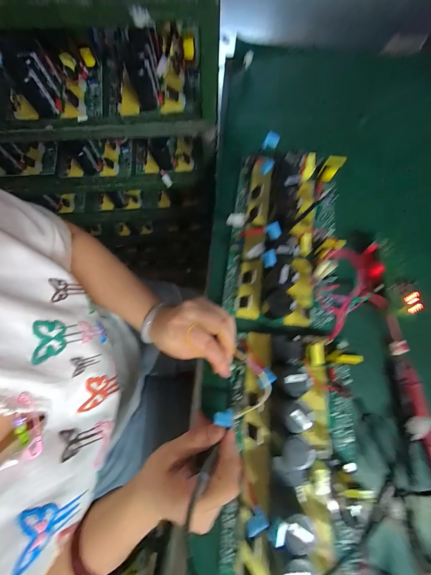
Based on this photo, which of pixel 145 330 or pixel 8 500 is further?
pixel 145 330

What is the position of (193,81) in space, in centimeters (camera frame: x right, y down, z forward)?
(-3.4, -31.3, 33.8)

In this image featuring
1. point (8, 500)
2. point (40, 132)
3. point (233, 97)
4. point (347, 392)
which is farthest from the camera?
point (233, 97)

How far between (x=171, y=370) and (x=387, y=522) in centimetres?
38.4

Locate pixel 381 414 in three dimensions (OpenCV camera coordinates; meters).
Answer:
(0.196, 0.149, 0.262)

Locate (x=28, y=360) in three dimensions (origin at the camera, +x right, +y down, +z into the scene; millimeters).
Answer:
(-164, 64, 196)

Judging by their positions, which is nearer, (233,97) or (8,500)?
(8,500)

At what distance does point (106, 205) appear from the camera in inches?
21.84

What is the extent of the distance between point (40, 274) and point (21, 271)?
16mm

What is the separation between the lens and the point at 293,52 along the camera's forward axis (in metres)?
0.397

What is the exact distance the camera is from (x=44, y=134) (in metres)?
0.322

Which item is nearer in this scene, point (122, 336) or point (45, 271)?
point (45, 271)

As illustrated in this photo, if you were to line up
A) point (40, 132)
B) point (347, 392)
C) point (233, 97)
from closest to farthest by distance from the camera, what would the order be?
point (347, 392)
point (40, 132)
point (233, 97)

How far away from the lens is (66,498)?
21.2cm

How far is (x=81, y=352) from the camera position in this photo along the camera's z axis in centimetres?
24.0

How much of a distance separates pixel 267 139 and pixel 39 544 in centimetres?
46.6

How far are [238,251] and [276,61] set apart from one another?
377 mm

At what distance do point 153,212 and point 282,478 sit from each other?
1.858 feet

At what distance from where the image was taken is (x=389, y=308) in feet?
0.878

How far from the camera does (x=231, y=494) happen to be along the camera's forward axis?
182mm

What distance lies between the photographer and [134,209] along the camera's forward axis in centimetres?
55.7

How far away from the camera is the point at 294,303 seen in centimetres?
23.7
